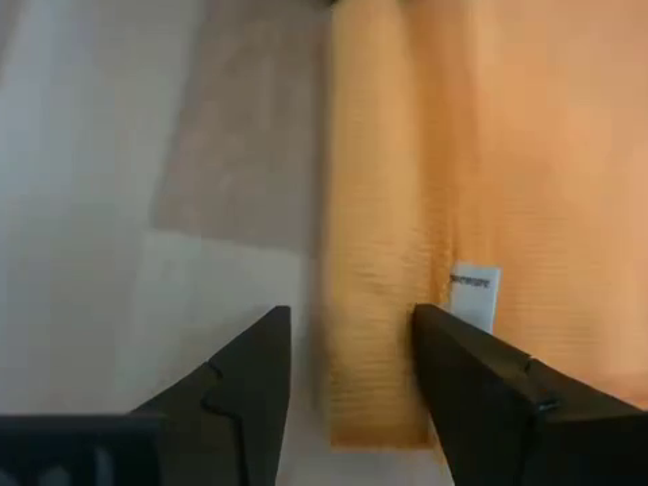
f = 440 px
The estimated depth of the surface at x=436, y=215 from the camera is 12 cm.
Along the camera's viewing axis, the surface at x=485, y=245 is 12 cm out.
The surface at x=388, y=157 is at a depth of 12 cm.
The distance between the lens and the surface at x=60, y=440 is 3 cm.
